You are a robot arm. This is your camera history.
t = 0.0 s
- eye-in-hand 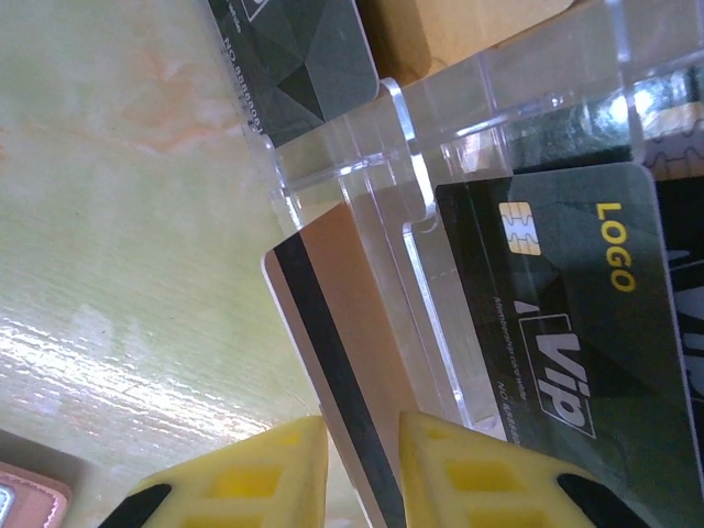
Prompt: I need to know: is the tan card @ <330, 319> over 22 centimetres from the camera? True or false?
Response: False

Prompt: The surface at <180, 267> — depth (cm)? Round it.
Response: 13 centimetres

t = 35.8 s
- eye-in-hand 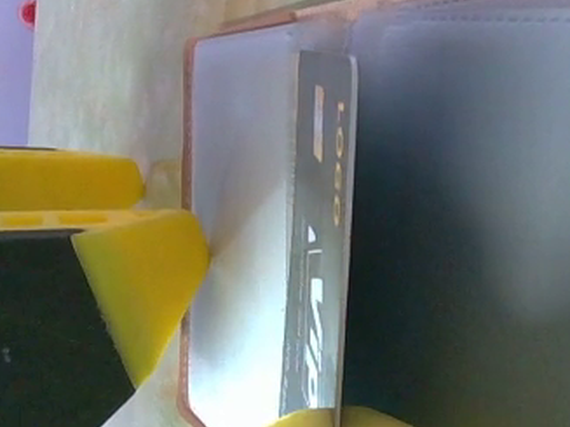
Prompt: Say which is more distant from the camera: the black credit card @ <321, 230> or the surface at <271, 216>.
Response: The surface at <271, 216>

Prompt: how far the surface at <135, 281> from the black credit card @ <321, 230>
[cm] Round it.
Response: 5 centimetres

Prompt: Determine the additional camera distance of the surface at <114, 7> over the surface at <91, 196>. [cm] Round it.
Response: 6 centimetres

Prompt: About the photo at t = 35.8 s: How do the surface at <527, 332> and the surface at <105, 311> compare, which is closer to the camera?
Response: The surface at <527, 332>

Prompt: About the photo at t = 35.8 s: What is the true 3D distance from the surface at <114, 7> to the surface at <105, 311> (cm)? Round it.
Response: 21 centimetres

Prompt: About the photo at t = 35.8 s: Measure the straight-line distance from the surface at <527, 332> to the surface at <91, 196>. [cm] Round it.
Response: 19 centimetres

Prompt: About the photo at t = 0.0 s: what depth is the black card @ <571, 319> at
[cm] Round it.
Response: 8 centimetres

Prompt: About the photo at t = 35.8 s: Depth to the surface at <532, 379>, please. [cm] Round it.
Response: 8 centimetres

